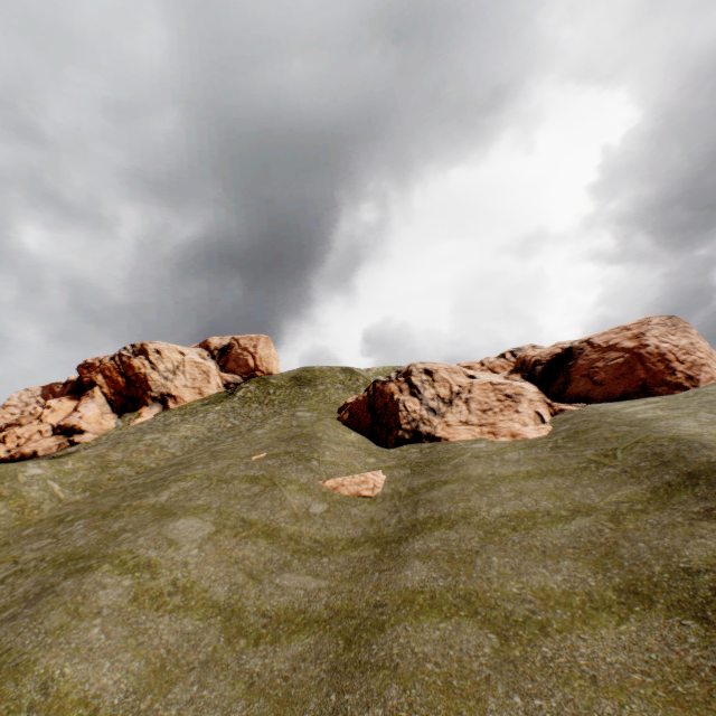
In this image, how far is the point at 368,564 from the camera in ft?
32.6

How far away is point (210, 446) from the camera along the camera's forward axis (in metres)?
27.2

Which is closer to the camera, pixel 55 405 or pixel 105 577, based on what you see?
pixel 105 577

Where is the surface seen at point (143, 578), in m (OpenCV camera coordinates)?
(-6.11, 6.30, 10.20)

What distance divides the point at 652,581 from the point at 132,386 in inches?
2071

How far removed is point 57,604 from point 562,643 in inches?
461

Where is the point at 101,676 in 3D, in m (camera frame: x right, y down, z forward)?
(-5.24, 6.50, 7.31)

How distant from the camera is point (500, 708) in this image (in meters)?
5.18

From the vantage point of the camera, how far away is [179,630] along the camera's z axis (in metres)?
8.55

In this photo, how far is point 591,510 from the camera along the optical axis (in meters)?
9.49

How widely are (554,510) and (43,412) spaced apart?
177 feet

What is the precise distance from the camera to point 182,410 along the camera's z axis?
43.3 meters

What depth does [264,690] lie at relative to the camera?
6.74 m

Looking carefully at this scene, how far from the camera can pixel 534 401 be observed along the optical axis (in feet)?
69.2

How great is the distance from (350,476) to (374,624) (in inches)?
382

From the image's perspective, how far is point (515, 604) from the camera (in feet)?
23.0

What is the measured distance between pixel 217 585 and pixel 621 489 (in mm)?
11697

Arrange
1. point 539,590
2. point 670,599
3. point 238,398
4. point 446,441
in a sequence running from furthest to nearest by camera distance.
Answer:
point 238,398
point 446,441
point 539,590
point 670,599

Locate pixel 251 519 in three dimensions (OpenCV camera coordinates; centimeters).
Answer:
(-402, 608, 1346)

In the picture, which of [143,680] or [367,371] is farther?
[367,371]

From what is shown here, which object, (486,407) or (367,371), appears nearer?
(486,407)

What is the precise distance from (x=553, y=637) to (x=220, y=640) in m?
7.03

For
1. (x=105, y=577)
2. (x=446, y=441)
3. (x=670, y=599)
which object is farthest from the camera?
(x=446, y=441)
